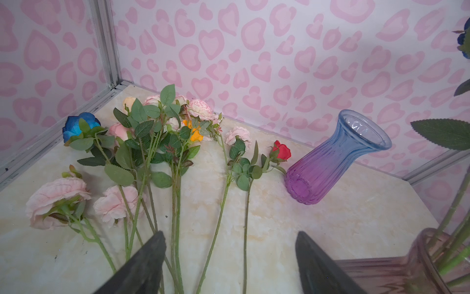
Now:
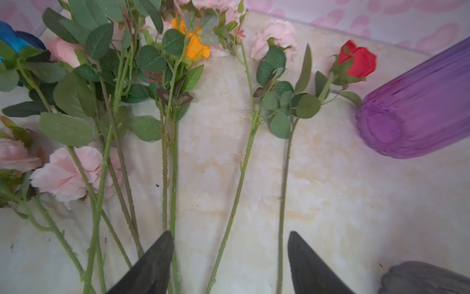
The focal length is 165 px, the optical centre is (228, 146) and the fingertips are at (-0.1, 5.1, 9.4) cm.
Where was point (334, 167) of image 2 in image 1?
[275, 209]
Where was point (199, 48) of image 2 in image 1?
[197, 136]
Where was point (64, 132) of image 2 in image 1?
[118, 176]
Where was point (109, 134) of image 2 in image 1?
[143, 180]
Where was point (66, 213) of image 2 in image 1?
[100, 233]
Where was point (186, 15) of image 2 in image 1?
[193, 120]
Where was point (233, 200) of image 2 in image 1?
[215, 226]
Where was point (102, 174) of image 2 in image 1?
[138, 204]
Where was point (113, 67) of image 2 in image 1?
[148, 142]
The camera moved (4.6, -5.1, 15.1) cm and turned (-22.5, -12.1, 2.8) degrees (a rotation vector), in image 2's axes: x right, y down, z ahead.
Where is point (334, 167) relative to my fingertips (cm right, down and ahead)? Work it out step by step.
Match in image 1: (275, 209)
Lens distortion: small, but non-square pixels can throw off triangulation
Depth: about 23.8 cm
Right of the camera: about 15.4 cm
Down from the camera: about 2.8 cm
Offset = (right, down, depth) - fingertips = (15.4, 2.8, 23.8) - (-0.1, 5.1, 9.4) = (15.5, -2.3, 14.4) cm
Between the fingers? no
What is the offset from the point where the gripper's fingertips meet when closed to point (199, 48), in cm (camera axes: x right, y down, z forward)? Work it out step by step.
Match in image 1: (197, 136)
Lens distortion: small
Without the rotation = (197, 136) rotated by (22.5, 12.1, -2.8) degrees = (229, 67)
Parallax in x = 229 - 199 = 30 px
Pixels from centre = 229 - 228 = 1 px
Depth = (focal length * move right - pixels from centre * move ahead) / parallax = (165 * 4.6 - 1 * 15.1) / 30 = (759 - 15.1) / 30 = 743.9 / 30 = 24.8 cm
Right of the camera: about -4.4 cm
Down from the camera: about -13.9 cm
Offset = (right, down, depth) - fingertips = (-4.4, -13.9, 24.8) - (-0.1, 5.1, 9.4) = (-4.3, -19.0, 15.4) cm
Between the fingers? no
